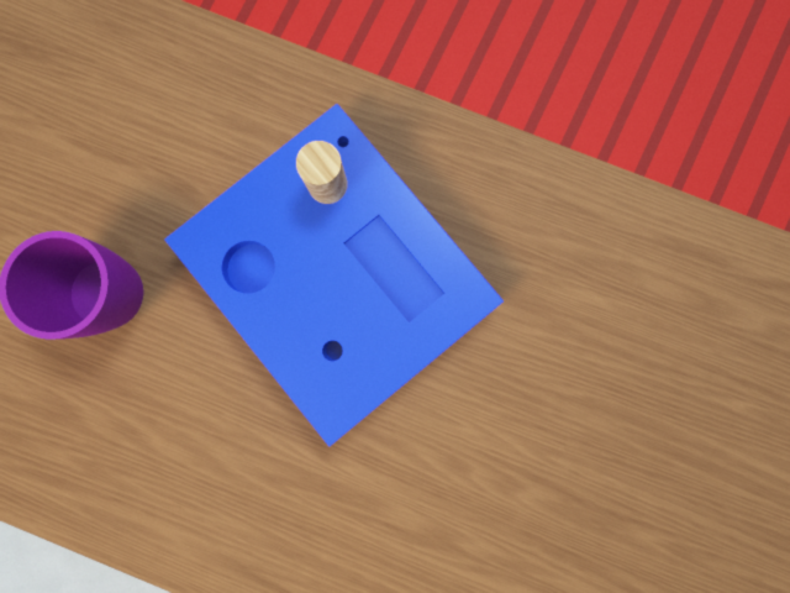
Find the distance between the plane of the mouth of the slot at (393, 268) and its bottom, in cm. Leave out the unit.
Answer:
0.4
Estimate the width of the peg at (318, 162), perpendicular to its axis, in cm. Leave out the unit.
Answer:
2.1
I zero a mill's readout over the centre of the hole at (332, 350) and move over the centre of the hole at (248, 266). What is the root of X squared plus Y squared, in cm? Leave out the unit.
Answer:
6.2
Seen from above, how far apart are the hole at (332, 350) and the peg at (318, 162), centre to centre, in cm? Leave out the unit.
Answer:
8.7
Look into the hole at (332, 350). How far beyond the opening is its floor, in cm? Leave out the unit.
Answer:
1.7
